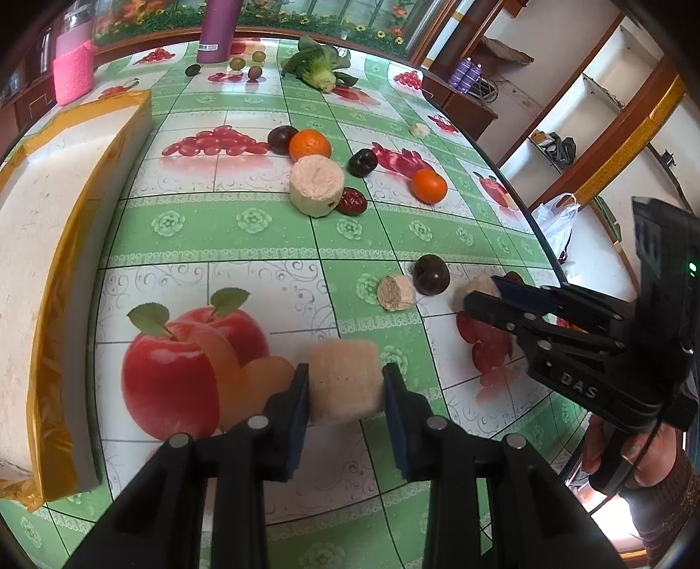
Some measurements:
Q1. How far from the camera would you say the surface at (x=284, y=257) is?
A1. About 6.1 inches.

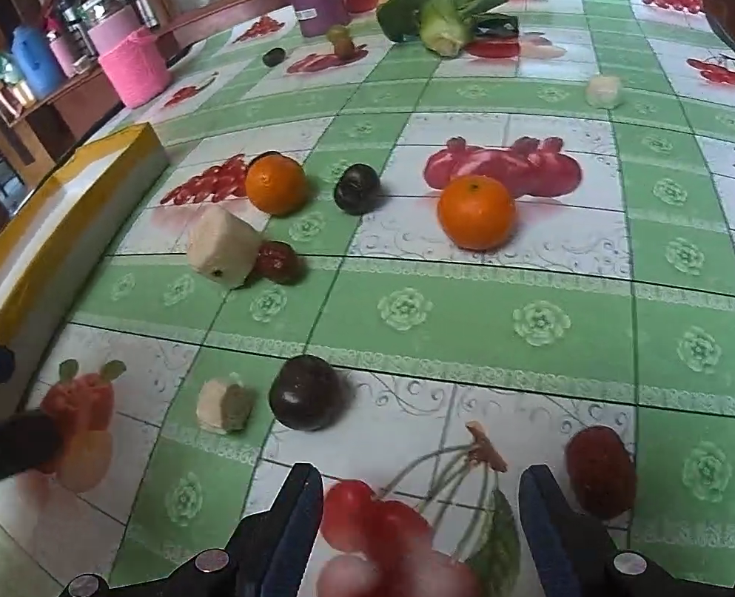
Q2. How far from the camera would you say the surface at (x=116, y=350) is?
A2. About 9.0 inches.

